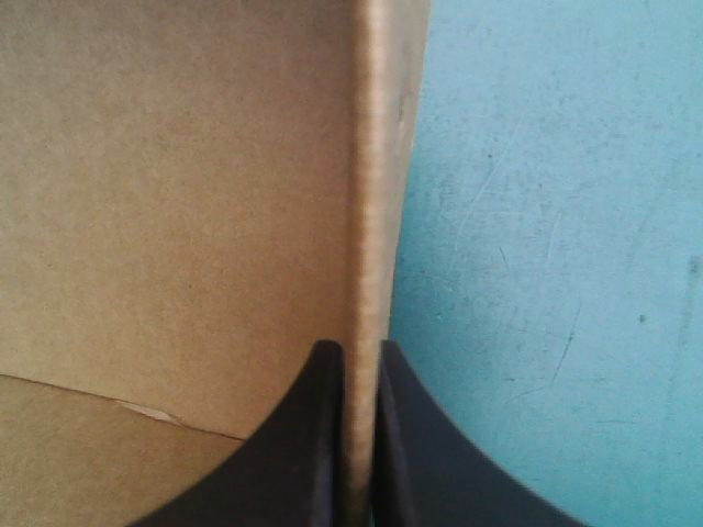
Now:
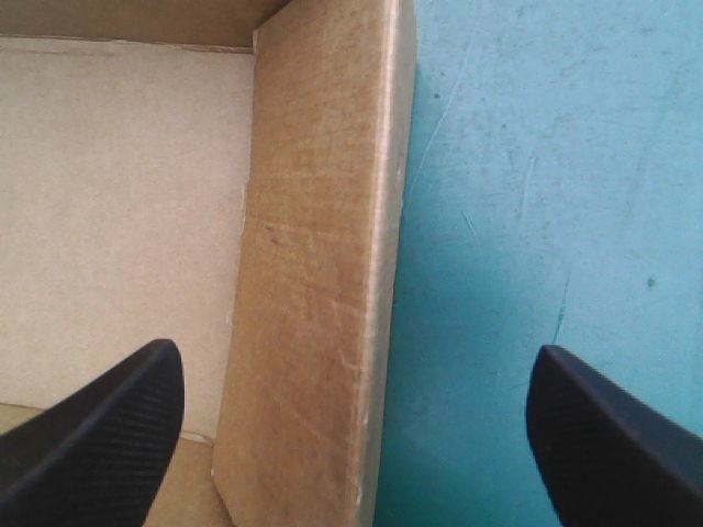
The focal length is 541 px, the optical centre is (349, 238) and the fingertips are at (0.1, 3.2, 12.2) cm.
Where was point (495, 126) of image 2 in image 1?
[533, 185]
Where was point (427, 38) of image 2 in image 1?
[487, 111]
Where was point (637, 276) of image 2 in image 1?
[632, 312]
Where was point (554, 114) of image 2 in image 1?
[580, 180]
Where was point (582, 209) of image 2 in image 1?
[594, 255]
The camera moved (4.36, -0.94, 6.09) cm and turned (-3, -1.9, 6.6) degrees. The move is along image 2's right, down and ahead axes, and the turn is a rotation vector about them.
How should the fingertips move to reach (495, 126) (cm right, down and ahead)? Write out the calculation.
Match in image 1: (533, 185)
Lens distortion: small
With the camera's turn undone = (533, 185) rotated by (3, 1.9, -6.6) degrees = (546, 133)
Parallax in x = 546 − 495 = 51 px
Pixels from centre = 546 − 349 = 197 px
Depth = (focal length × move right − pixels from centre × move ahead) ÷ parallax = (541 × 4.36 − 197 × 6.09) ÷ 51 = (2358.76 − 1199.73) ÷ 51 = 1159.03 ÷ 51 = 22.7 cm
Right of the camera = (x − centre x) × depth ÷ focal length = (495 − 349) × 22.7 ÷ 541 = 6.1 cm
Down from the camera = (y − centre y) × depth ÷ focal length = (126 − 238) × 22.7 ÷ 541 = -4.7 cm
From the fingertips = (right, down, depth) − fingertips = (6.1, -4.7, 22.7) − (0.1, 3.2, 12.2) = (6.0, -7.9, 10.5) cm
Between the fingers? no
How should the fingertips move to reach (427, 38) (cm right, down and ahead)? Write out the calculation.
Match in image 1: (487, 111)
Lens distortion: small
With the camera's turn undone = (487, 111) rotated by (3, 1.9, -6.6) degrees = (491, 63)
Parallax in x = 491 − 427 = 64 px
Pixels from centre = 491 − 349 = 142 px
Depth = (focal length × move right − pixels from centre × move ahead) ÷ parallax = (541 × 4.36 − 142 × 6.09) ÷ 64 = (2358.76 − 864.78) ÷ 64 = 1493.98 ÷ 64 = 23.3 cm
Right of the camera = (x − centre x) × depth ÷ focal length = (427 − 349) × 23.3 ÷ 541 = 3.4 cm
Down from the camera = (y − centre y) × depth ÷ focal length = (38 − 238) × 23.3 ÷ 541 = -8.6 cm
From the fingertips = (right, down, depth) − fingertips = (3.4, -8.6, 23.3) − (0.1, 3.2, 12.2) = (3.3, -11.8, 11.1) cm
Between the fingers? no
